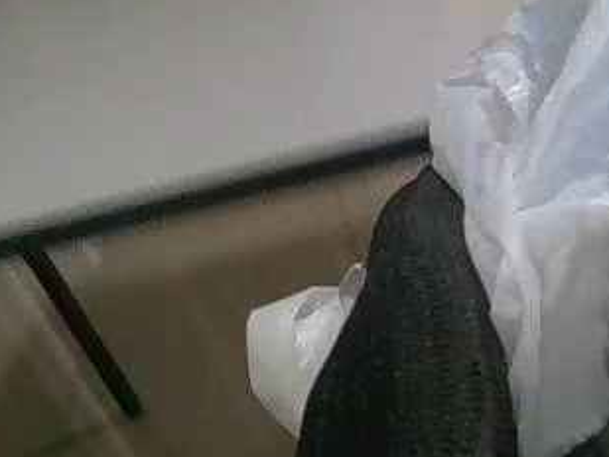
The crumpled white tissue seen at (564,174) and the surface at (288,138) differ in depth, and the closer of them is the crumpled white tissue seen at (564,174).
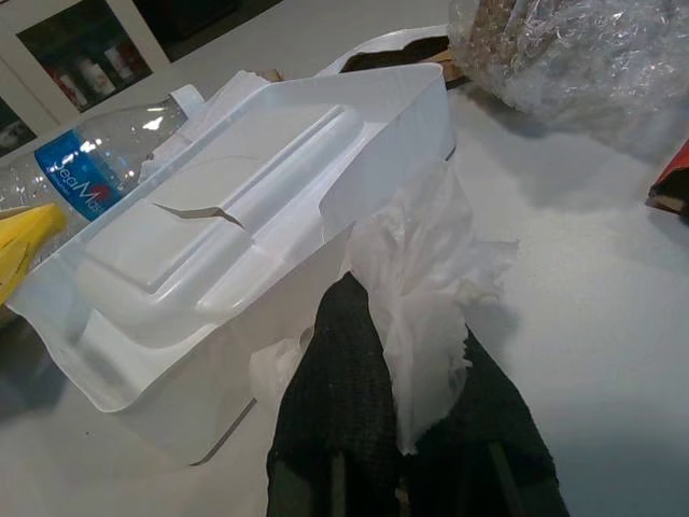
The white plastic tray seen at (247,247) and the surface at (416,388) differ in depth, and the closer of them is the surface at (416,388).
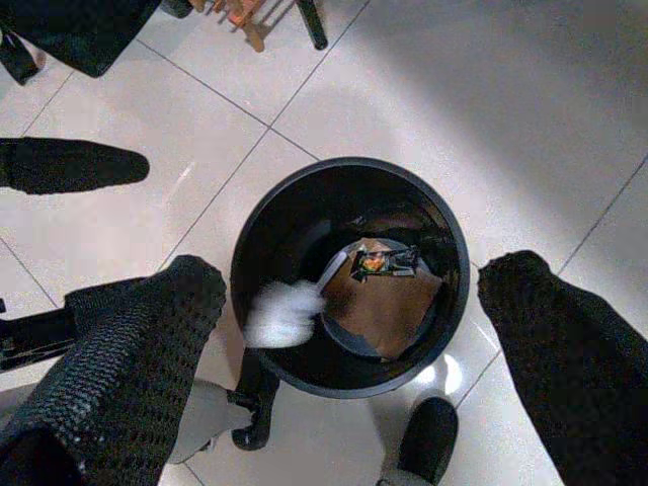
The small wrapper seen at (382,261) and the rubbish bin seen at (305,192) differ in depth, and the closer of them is the rubbish bin.
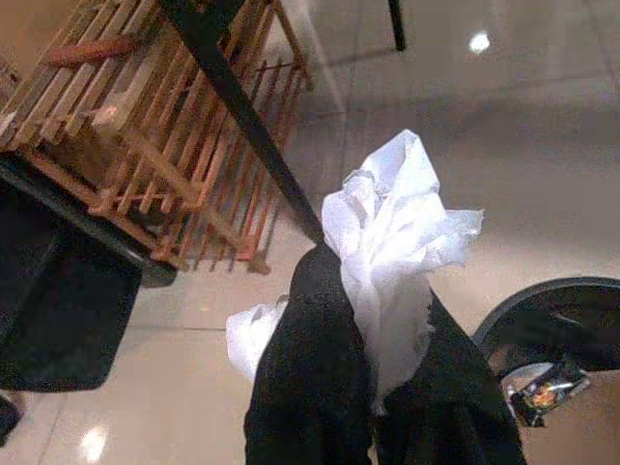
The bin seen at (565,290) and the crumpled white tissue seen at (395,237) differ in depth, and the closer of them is the crumpled white tissue.
